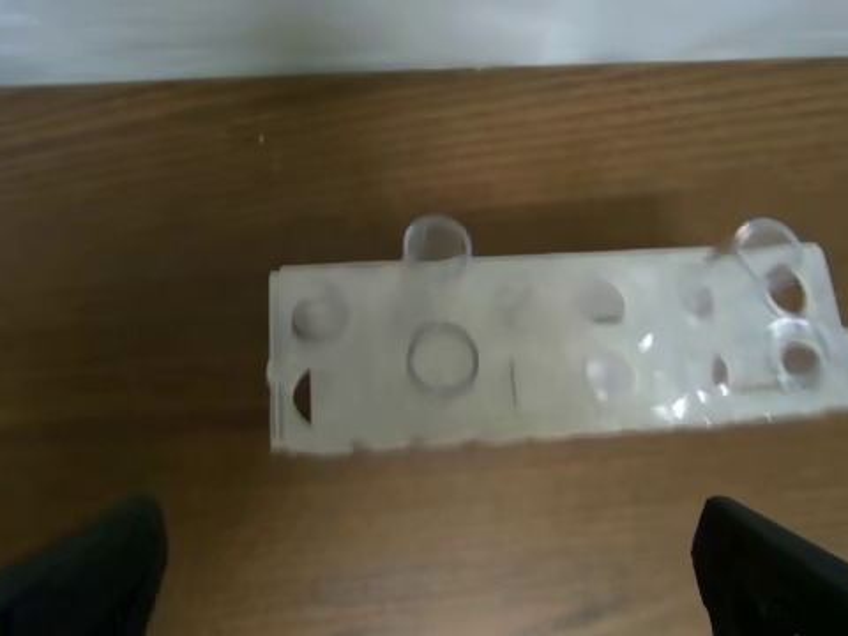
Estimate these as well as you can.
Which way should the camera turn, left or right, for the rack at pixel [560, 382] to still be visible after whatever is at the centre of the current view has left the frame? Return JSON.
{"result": "right"}

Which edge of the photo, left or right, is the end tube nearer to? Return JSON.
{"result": "right"}

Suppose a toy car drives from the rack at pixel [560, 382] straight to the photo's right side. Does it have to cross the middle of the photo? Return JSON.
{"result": "no"}

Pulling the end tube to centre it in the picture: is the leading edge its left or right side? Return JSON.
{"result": "left"}

